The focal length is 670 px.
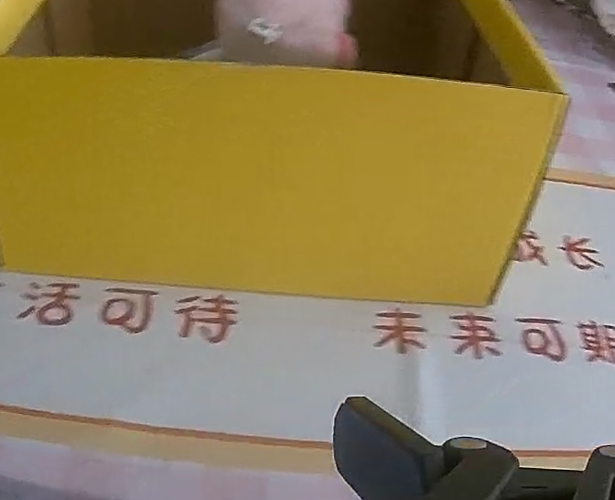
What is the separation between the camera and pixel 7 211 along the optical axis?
0.283 metres

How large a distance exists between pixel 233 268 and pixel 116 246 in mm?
54

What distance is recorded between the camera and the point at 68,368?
0.277 meters

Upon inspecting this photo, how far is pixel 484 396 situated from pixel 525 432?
1.00 inches

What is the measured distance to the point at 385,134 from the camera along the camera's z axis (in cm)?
25.8

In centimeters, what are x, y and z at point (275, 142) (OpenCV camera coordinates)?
(-1.2, -4.1, 26.0)

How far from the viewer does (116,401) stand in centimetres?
26.9

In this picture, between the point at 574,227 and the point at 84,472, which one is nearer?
the point at 84,472

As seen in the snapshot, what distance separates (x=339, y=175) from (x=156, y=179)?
0.074 m

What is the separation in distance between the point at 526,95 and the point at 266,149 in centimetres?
10.3

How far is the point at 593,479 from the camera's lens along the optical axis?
0.083 m

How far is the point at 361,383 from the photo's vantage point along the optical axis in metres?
0.292

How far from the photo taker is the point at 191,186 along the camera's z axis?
0.274 meters

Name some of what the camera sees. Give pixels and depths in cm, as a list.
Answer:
- yellow box (259,176): 27.2 cm

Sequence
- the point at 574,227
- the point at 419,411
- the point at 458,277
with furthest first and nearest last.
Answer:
the point at 574,227
the point at 458,277
the point at 419,411

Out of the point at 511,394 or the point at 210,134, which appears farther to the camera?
the point at 511,394

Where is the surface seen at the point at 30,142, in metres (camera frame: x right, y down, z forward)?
(-0.110, -0.044, 0.256)

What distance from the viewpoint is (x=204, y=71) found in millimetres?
237
